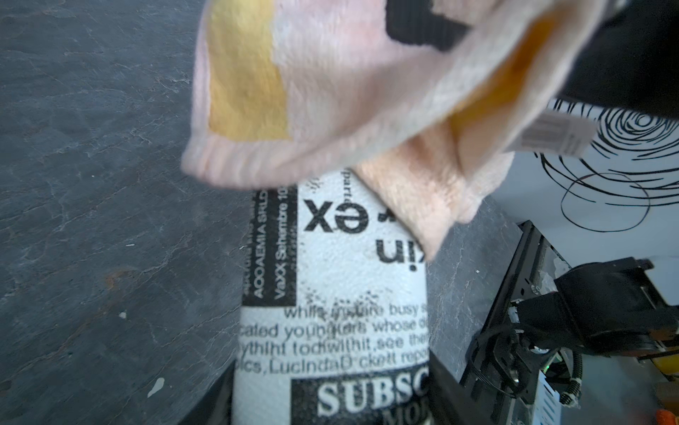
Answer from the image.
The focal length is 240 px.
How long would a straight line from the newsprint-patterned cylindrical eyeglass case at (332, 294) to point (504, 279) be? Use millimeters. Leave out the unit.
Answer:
467
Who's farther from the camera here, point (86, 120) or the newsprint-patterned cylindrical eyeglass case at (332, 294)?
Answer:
point (86, 120)
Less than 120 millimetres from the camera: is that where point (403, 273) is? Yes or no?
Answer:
Yes.
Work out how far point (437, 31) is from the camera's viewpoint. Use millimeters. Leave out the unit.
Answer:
81
